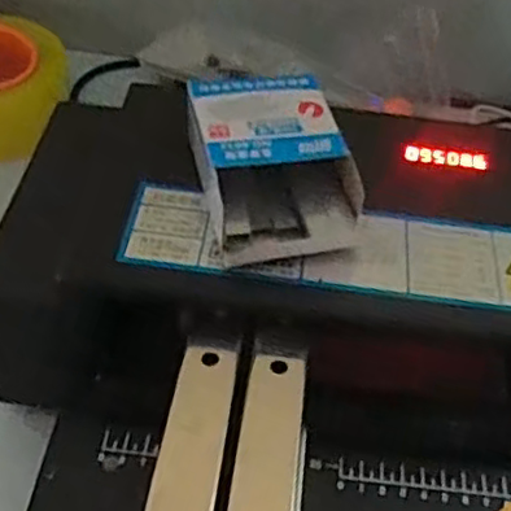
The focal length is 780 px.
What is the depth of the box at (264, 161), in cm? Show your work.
Endpoints: (278, 76), (277, 260)
Real size ≈ 9.2 cm
Size in pixels = √((278 - 277)² + (260 - 76)²) = 184 px
Distance = focal length × real size / size in pixels = 780 × 9.2 / 184 = 39.0 cm
